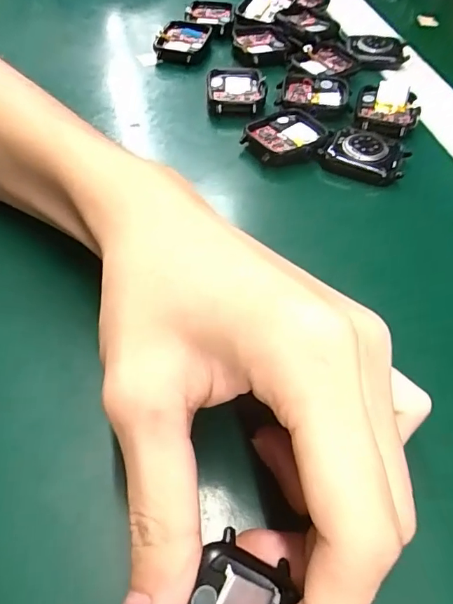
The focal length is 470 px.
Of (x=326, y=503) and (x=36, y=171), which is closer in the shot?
(x=326, y=503)

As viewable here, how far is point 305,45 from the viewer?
1.115 ft

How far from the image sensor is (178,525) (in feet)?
0.39

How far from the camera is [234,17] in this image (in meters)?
0.38

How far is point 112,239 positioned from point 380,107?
8.90 inches

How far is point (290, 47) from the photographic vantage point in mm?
345

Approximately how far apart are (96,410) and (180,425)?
0.185 ft

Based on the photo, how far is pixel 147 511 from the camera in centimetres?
11.9

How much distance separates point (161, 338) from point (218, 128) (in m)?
0.22

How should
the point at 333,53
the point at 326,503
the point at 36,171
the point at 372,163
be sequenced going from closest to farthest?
the point at 326,503
the point at 36,171
the point at 372,163
the point at 333,53

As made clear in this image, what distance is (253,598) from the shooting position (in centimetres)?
12.8

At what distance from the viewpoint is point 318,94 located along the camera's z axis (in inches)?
12.41

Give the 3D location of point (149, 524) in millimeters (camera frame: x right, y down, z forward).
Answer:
(-20, 57, 118)

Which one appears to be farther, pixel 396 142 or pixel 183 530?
pixel 396 142

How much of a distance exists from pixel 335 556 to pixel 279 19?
1.218 feet

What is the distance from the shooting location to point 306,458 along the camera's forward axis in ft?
0.37

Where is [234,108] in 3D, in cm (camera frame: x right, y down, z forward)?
(0.5, -12.3, 30.2)

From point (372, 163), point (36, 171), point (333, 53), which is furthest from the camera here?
point (333, 53)

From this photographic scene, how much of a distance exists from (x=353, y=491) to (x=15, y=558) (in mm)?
109

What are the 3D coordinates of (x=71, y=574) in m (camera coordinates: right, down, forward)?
(-0.048, 0.085, 0.142)

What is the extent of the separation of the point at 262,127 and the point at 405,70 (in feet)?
0.46

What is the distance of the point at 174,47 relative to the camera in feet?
1.14
